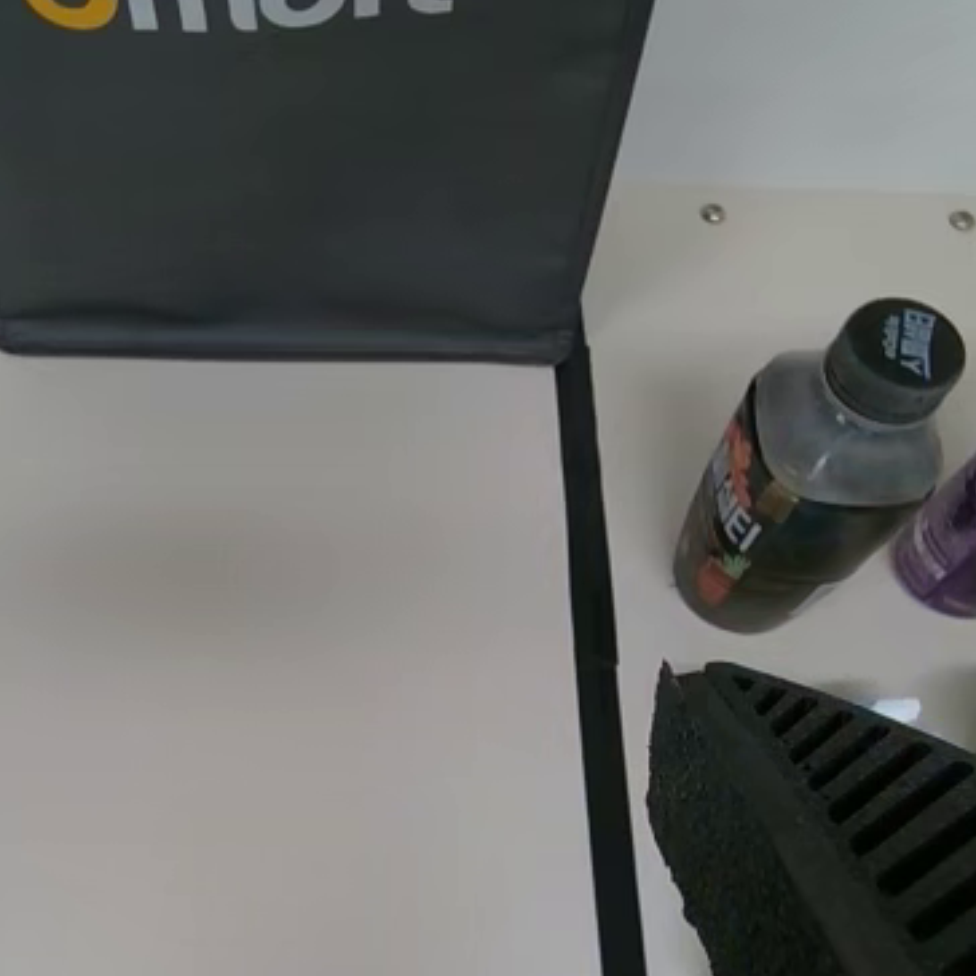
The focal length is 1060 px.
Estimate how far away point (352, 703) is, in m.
0.47
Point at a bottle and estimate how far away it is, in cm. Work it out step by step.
Location: (827, 462)
Endpoints: (748, 393), (890, 535)
Span in pixels = √((890 - 748)² + (535 - 393)²) = 201 px
True span ≈ 7.7 cm
Distance = focal length · true span / span in pixels = 1060 · 7.7 / 201 = 40.6 cm
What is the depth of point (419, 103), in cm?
40.8
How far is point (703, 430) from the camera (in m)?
0.53
